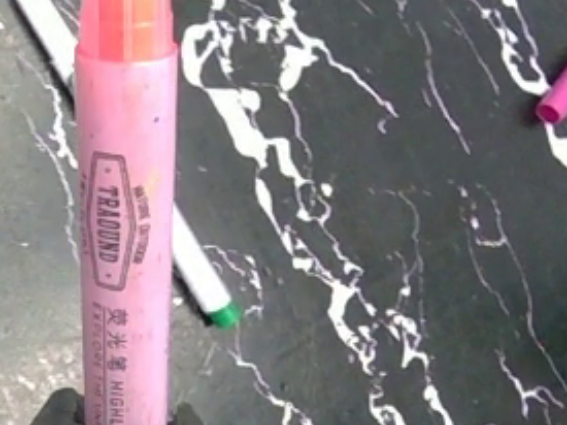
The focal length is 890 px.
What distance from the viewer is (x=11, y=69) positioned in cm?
26.1

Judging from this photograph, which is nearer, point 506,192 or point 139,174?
point 139,174

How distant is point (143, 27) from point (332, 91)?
245mm

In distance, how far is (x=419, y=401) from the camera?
34.4cm

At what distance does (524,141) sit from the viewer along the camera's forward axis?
0.386m

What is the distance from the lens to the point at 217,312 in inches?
11.40

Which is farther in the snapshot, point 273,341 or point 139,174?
point 273,341

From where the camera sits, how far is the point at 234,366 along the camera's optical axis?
298mm

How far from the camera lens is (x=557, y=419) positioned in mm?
388

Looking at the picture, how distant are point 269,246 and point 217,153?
37 mm

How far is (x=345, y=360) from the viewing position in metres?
0.326

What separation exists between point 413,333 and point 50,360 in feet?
0.475

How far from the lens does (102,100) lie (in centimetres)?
9.1

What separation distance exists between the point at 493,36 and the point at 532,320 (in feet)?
0.380

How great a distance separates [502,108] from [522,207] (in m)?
0.041

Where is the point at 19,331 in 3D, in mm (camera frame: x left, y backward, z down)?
(78, -256, 35)

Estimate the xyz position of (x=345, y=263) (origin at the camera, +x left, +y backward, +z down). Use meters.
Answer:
(-0.021, -0.329, 0.019)

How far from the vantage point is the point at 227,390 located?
29.6 cm

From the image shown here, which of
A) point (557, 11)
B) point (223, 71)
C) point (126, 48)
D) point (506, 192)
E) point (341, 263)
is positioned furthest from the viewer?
point (557, 11)

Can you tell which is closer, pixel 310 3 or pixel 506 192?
pixel 310 3

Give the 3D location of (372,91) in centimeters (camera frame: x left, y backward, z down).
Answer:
(-3.1, -34.1, -4.3)

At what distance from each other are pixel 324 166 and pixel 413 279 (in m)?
0.057

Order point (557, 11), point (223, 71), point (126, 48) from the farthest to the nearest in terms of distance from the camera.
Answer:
1. point (557, 11)
2. point (223, 71)
3. point (126, 48)
